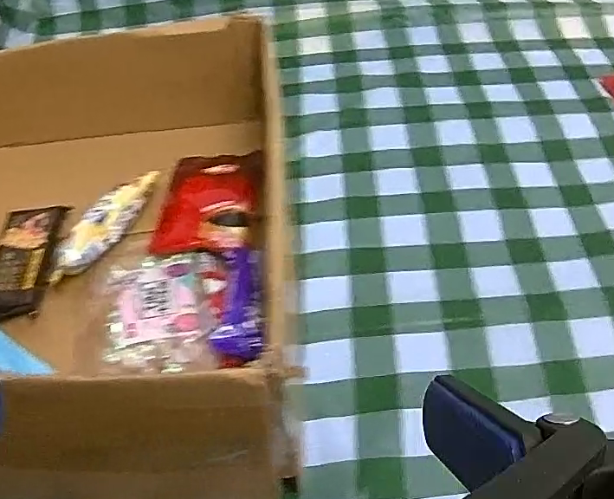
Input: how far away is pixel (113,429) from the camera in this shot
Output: 29.1 centimeters
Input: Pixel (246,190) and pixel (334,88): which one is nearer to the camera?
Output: Pixel (246,190)
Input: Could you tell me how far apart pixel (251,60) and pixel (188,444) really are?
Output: 33.6 centimeters
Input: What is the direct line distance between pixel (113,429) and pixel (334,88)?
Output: 44.1 centimeters
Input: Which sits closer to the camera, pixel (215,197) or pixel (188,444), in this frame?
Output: Pixel (188,444)
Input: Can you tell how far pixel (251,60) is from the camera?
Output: 52.2 centimeters
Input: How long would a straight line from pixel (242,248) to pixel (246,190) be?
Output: 6.7 centimeters
